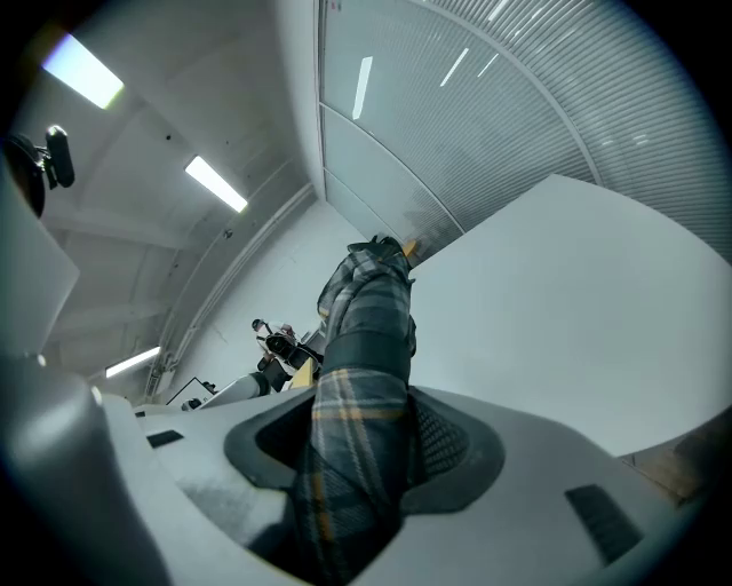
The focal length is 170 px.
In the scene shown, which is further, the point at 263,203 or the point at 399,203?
the point at 263,203

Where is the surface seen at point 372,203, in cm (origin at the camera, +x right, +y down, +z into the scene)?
(7.0, -108.7, 190.1)

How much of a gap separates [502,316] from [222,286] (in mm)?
3679

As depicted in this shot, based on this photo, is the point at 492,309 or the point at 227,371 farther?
the point at 227,371

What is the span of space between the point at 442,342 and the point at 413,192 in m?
1.36

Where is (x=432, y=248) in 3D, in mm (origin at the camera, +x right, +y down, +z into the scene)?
(717, -498, 1763)

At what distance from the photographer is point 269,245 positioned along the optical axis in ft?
9.62

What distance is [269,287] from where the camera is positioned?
9.774 ft

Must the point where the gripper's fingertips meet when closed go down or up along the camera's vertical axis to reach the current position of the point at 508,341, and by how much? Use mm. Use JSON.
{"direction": "down", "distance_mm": 32}

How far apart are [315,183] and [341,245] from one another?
1153 mm

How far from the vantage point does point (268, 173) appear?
2352 mm

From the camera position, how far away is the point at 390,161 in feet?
3.90

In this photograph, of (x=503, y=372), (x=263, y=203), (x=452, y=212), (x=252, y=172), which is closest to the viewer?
(x=503, y=372)

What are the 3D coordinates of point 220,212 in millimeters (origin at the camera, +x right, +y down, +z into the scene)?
(-2392, -1357, 2171)

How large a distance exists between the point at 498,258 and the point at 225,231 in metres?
2.84

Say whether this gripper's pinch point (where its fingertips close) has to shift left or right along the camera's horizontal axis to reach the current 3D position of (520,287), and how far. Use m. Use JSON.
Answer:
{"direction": "right", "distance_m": 0.351}

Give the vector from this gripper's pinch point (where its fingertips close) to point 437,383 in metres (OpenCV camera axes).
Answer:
(0.156, 0.133, 0.217)

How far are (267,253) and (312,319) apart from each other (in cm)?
152.3

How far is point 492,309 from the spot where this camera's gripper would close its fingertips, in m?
0.38

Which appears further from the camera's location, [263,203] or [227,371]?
[227,371]

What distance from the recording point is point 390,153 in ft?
3.65

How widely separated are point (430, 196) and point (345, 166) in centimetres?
105.4

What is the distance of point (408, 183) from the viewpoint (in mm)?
1260

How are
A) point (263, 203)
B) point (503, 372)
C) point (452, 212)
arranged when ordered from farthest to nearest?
point (263, 203)
point (452, 212)
point (503, 372)

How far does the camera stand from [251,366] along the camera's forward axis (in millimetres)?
2950

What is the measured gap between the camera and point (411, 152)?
0.98 metres

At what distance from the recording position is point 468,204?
3.316 ft
